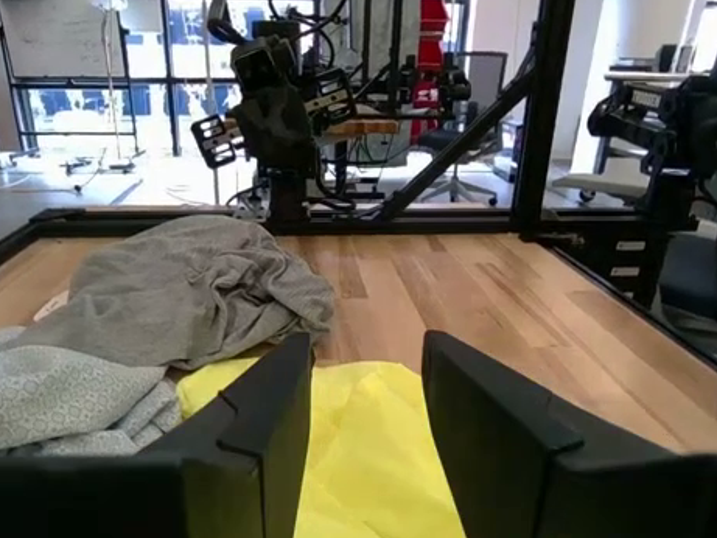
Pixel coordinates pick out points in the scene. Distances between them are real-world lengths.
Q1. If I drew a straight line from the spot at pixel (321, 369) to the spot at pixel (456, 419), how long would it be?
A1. 30.7 centimetres

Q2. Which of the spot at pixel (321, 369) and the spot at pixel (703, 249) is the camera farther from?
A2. the spot at pixel (703, 249)

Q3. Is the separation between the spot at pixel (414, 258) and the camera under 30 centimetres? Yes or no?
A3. no

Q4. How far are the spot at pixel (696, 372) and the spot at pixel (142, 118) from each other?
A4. 503.6 centimetres

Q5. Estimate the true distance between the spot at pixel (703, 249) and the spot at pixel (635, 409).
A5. 100.4 centimetres

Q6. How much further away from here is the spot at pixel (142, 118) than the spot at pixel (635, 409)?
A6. 425.6 centimetres

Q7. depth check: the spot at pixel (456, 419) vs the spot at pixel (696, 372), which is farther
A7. the spot at pixel (696, 372)

